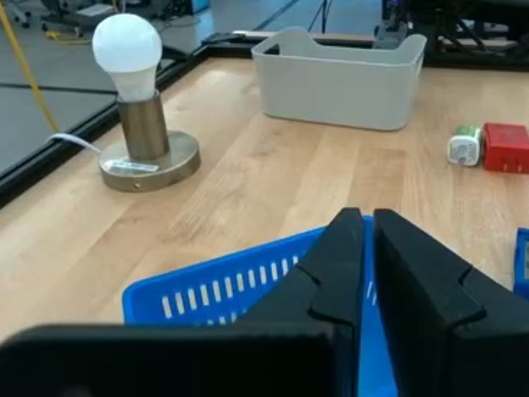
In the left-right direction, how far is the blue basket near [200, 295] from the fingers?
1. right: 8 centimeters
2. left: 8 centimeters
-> 2. left: 8 centimeters
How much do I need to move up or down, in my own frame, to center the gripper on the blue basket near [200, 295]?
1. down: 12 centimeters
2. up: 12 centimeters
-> 1. down: 12 centimeters
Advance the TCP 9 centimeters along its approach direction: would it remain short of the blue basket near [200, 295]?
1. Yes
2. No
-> 1. Yes
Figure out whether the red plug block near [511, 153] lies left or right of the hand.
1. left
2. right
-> 2. right
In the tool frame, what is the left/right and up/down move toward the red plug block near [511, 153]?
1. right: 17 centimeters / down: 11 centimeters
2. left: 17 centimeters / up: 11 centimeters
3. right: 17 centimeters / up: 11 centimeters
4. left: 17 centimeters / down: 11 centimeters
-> 1. right: 17 centimeters / down: 11 centimeters
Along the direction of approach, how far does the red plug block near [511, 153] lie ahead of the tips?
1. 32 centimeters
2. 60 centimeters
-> 1. 32 centimeters
